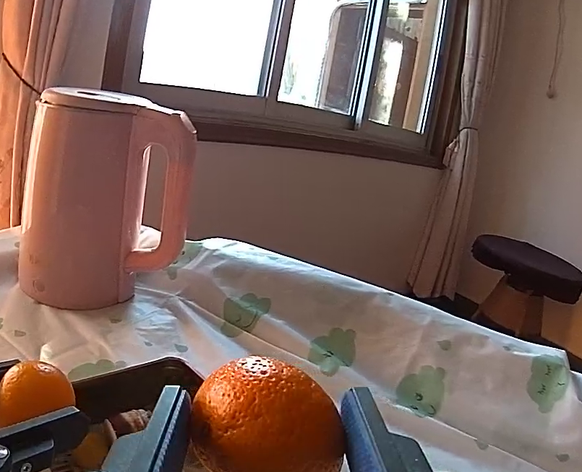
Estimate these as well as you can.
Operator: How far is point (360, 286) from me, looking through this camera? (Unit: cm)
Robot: Approx. 44.8 cm.
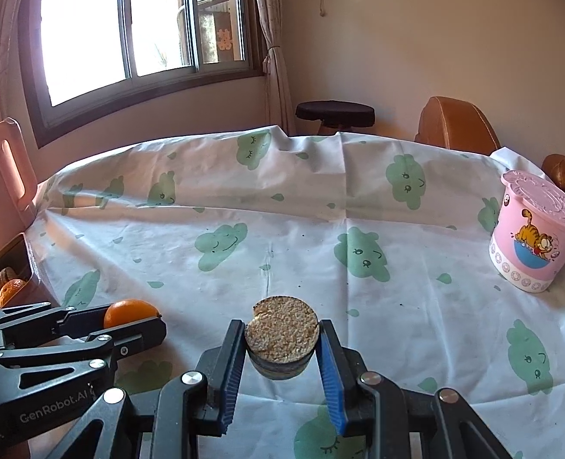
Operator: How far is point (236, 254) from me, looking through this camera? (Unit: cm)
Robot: Approx. 21.9 cm.
